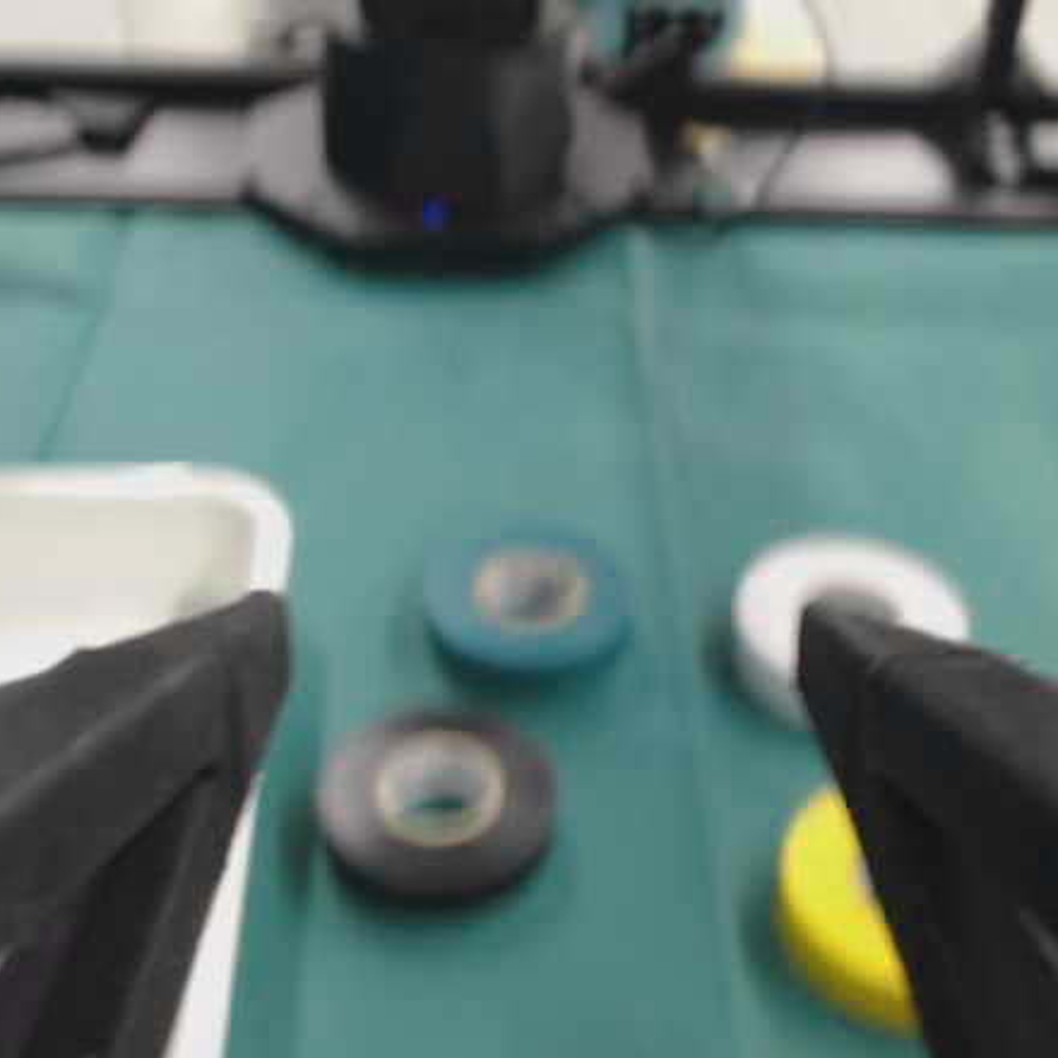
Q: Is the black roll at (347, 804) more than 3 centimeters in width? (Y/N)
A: Y
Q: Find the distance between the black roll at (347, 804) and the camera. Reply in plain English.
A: Relative to the camera, the black roll at (347, 804) sits at a depth of 45.0 centimeters.
